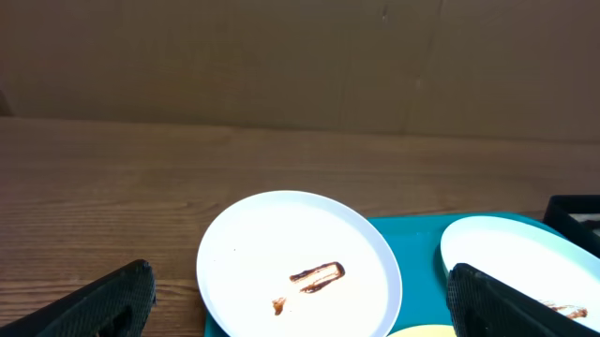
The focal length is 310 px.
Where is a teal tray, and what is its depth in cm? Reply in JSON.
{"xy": [411, 233], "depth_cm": 36.1}
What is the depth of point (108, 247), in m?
0.306
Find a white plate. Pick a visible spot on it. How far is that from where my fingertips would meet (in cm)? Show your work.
Where the fingertips would meet: pixel (298, 276), depth ≈ 9.5 cm
White plate: pixel (284, 232), depth ≈ 32.0 cm
Forward = object depth - fingertip depth = 32.0 - 9.5 = 22.5 cm
Right of the fingertips ≈ -1.7 cm
Down from the fingertips ≈ 3.3 cm
Total distance = √(forward² + right² + down²) = √(22.5² + (-1.7)² + 3.3²) = 22.8 cm
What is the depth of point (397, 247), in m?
0.339
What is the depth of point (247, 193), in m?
0.411
